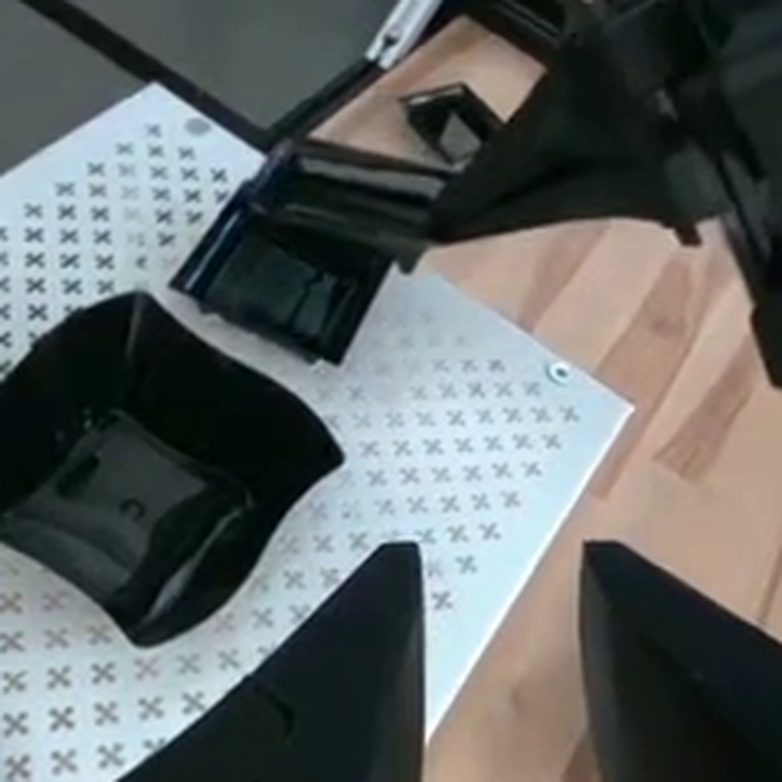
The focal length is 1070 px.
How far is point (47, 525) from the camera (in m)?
0.290
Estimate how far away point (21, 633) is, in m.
0.283
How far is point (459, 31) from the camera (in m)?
0.798
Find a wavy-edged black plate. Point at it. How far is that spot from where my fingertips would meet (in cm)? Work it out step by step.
Where the fingertips would meet: pixel (528, 599), depth ≈ 10.9 cm
Wavy-edged black plate: pixel (135, 459), depth ≈ 31.8 cm
Ahead = object depth - fingertip depth = 31.8 - 10.9 = 20.9 cm
Right of the fingertips ≈ -9.7 cm
Down from the fingertips ≈ -0.6 cm
Distance = √(ahead² + right² + down²) = √(20.9² + (-9.7)² + (-0.6)²) = 23.0 cm
